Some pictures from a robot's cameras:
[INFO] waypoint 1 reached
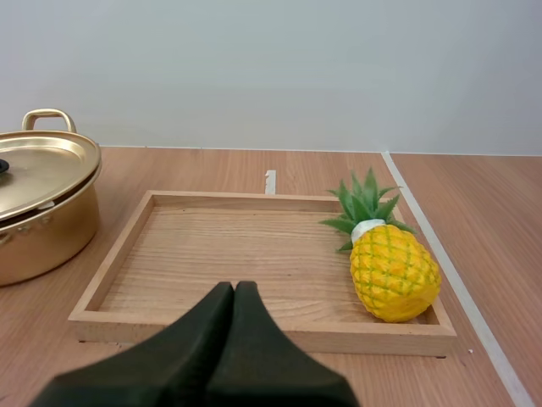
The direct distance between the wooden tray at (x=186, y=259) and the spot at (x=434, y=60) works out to 36.9 cm.
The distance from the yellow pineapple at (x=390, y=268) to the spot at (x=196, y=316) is 15.9 cm.
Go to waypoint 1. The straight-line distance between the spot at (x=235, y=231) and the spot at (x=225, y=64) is 22.0 cm.
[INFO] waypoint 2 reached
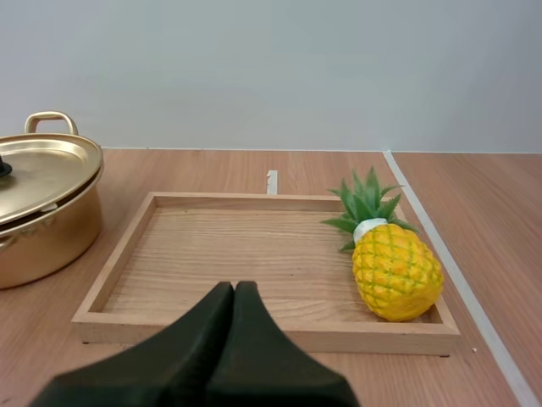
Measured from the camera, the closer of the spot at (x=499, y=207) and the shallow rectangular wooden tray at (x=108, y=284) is the shallow rectangular wooden tray at (x=108, y=284).
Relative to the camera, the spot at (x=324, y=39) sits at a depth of 38.5 cm.
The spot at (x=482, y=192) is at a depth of 39.3 cm.
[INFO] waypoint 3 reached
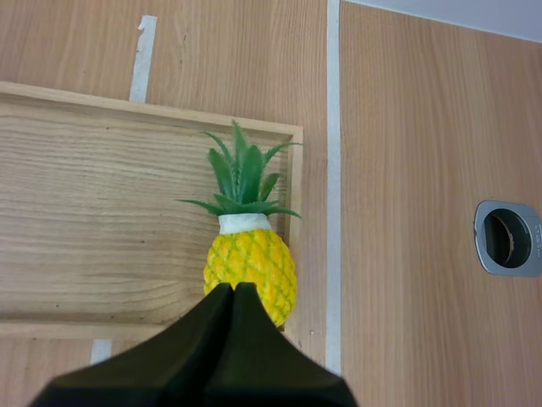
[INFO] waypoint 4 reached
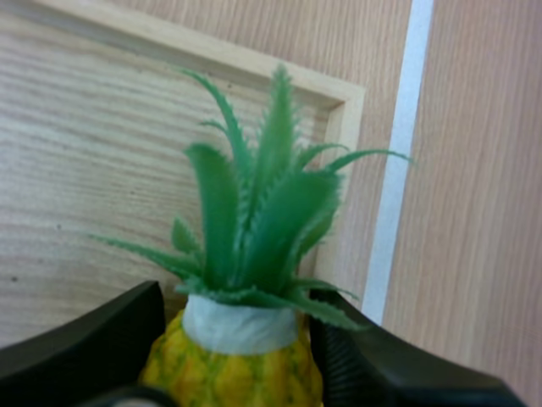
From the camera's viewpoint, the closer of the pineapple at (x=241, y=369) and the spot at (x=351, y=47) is the pineapple at (x=241, y=369).
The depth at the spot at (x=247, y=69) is 11.9 cm.
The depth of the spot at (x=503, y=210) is 17.5 cm.
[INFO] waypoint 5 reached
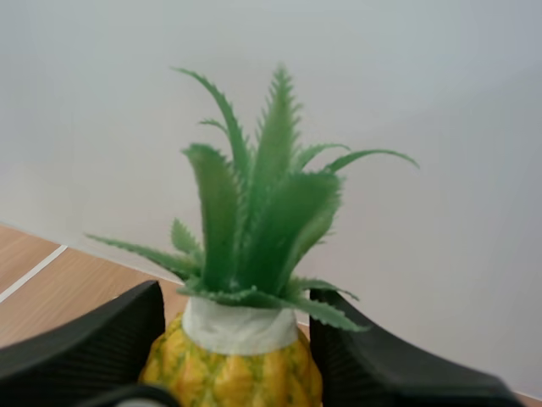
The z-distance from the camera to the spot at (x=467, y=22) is 19.6 cm.
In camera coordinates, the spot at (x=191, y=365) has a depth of 8.6 cm.
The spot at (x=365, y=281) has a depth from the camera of 34.9 cm.
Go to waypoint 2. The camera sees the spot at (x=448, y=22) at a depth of 37.1 cm.
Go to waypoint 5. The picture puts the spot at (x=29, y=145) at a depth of 39.5 cm.
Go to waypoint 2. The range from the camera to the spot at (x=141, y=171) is 42.9 cm.
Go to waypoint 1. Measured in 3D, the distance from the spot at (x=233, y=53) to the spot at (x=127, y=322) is 32.3 cm.
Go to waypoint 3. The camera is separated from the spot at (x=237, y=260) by 18.6 cm.
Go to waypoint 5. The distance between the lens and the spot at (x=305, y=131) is 26.9 cm.
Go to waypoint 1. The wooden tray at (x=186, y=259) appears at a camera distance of 28.8 cm.
